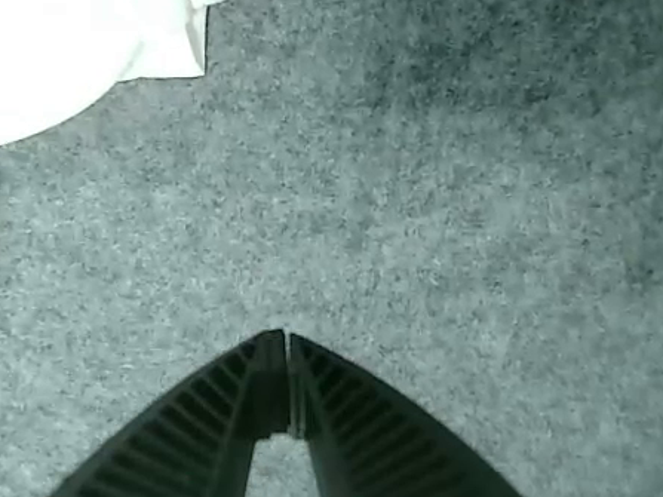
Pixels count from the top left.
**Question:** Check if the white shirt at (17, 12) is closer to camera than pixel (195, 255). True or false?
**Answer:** True.

